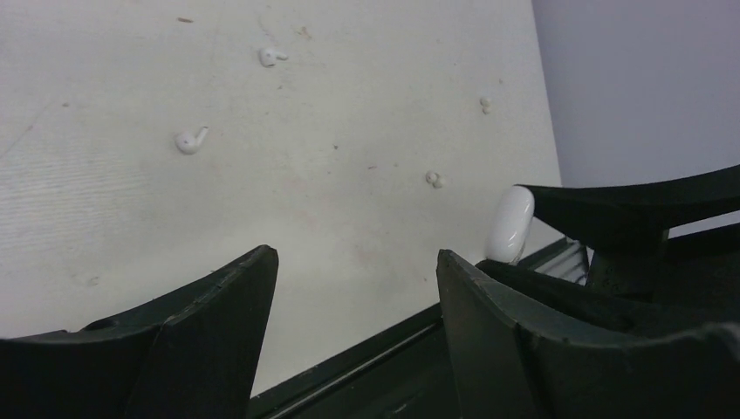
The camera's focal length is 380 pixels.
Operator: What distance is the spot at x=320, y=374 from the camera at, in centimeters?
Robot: Estimated at 39.5 centimeters.
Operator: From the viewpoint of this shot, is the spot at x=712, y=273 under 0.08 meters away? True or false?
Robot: False
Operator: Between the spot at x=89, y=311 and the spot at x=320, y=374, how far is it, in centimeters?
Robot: Straight line: 21.9 centimeters.
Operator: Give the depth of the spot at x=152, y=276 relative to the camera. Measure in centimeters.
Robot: I'd say 30.2 centimeters.
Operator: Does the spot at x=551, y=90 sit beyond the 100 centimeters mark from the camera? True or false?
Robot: False
